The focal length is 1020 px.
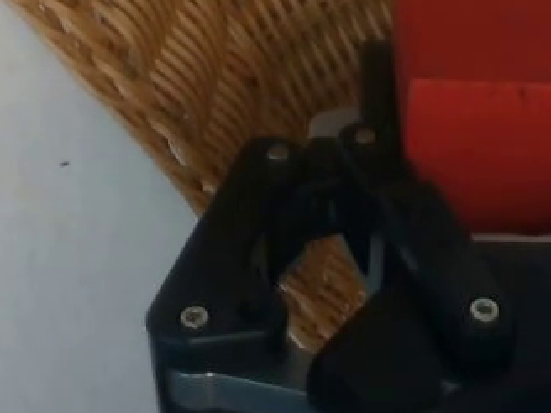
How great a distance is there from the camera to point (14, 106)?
36.5cm

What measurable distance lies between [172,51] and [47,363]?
17.5 centimetres

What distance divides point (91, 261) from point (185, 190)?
103mm

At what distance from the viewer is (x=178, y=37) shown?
0.318 meters

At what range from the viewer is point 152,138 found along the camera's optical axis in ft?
1.007

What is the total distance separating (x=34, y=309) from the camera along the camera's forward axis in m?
0.416

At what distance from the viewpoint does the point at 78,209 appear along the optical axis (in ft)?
1.283

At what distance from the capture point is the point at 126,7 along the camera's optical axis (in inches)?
11.84

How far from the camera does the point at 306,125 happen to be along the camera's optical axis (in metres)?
0.359

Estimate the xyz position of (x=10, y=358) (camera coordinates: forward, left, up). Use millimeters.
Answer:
(430, 107, -62)

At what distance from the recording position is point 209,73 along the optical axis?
32.6cm

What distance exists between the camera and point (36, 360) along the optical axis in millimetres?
431

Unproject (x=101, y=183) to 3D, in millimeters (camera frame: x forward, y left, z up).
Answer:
(386, 64, 8)

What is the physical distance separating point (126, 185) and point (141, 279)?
0.148 ft

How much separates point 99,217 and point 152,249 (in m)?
0.024

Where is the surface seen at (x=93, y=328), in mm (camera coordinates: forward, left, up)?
(424, 74, -50)
